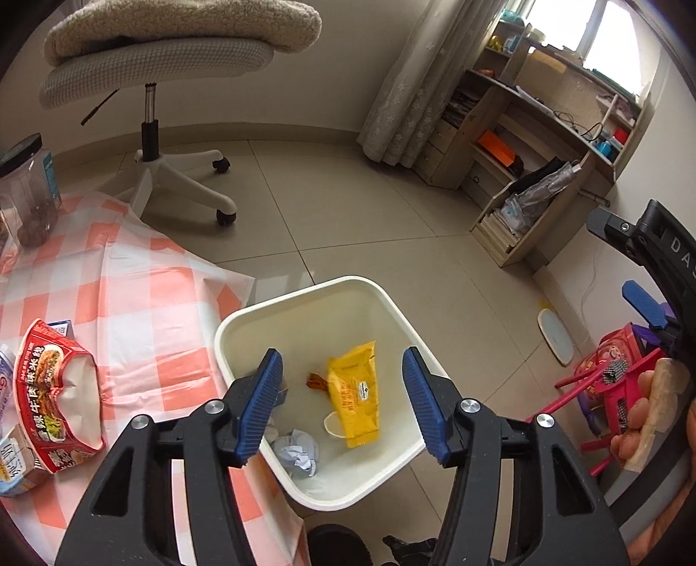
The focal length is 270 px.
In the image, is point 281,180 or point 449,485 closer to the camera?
point 449,485

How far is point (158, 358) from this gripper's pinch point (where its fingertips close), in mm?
198

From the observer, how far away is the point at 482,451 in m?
0.053

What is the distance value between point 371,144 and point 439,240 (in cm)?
57.1

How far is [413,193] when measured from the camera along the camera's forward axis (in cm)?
120.4

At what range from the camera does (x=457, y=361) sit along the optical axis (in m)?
0.674

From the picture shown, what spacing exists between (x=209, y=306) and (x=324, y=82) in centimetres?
121.7

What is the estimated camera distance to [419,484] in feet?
1.434

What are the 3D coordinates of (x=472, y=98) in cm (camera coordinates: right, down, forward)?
(67.3, -98.4, 100.6)

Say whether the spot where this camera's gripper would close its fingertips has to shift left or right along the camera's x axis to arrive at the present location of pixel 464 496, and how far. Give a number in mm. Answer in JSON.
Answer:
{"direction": "right", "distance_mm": 27}

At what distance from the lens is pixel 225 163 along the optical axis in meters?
0.826

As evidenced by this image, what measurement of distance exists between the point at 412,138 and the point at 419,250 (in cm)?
65.8

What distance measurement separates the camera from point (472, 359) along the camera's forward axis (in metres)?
0.693

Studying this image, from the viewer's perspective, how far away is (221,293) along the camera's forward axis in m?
0.324

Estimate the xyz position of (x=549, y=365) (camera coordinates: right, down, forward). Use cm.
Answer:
(80.9, 29.9, 78.9)

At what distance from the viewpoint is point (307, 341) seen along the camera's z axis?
385mm

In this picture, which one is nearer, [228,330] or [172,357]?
[172,357]

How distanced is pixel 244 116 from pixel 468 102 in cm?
110.7

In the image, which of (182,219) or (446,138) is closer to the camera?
(182,219)

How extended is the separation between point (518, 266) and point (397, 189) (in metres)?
0.729

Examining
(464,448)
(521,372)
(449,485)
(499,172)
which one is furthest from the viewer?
(499,172)

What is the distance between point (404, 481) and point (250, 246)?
2.215ft

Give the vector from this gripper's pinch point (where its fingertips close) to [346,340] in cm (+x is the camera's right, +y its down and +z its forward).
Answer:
(0.6, 4.7, 28.4)

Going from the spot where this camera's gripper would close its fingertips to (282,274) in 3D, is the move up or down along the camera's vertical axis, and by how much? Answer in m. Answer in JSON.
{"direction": "up", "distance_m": 0.070}

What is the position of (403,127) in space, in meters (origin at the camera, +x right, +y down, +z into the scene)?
(0.283, -0.751, 1.072)

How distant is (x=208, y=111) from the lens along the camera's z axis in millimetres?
866

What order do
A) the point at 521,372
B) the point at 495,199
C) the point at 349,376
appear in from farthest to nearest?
the point at 495,199
the point at 521,372
the point at 349,376
